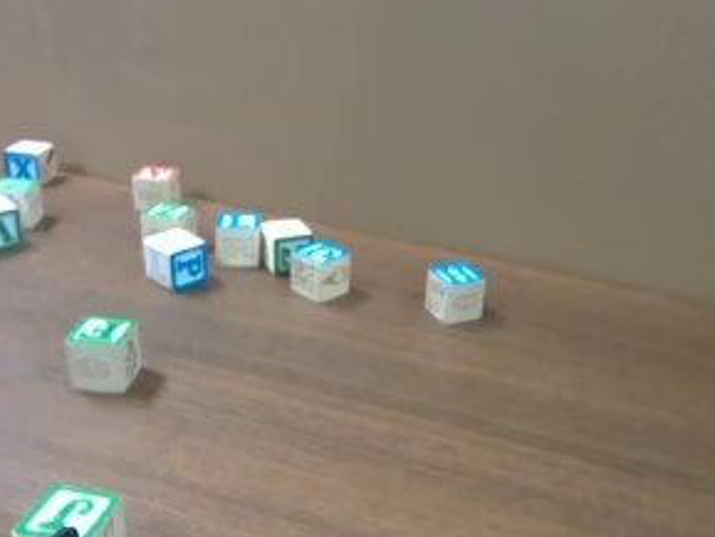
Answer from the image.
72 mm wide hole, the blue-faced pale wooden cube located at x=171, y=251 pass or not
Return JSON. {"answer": true}
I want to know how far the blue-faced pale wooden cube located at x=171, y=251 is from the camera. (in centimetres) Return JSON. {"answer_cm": 53.9}
